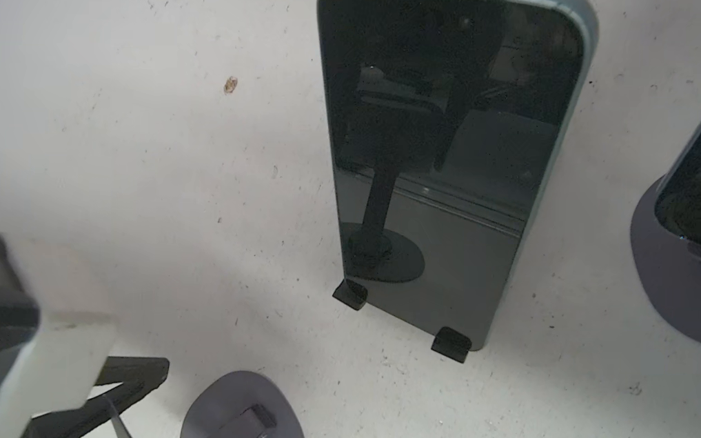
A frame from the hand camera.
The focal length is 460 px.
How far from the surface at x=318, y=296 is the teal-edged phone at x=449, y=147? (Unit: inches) 5.8 inches
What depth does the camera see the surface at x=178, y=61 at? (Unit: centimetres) 34.9 centimetres
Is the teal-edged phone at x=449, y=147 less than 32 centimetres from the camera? Yes
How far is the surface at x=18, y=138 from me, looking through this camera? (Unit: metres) 0.388 metres
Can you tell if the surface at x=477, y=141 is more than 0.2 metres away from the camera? No
